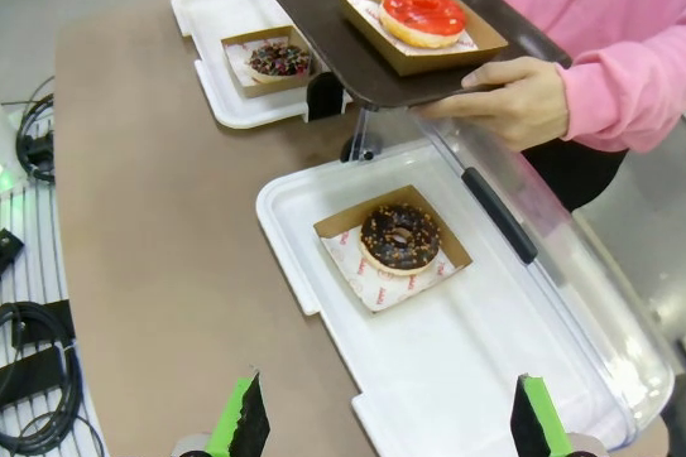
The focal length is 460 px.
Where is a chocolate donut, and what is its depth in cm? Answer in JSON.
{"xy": [399, 237], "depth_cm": 52.6}
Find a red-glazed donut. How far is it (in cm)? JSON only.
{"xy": [422, 17], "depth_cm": 40.3}
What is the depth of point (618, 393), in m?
0.30
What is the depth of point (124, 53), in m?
0.67
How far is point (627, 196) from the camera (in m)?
2.07
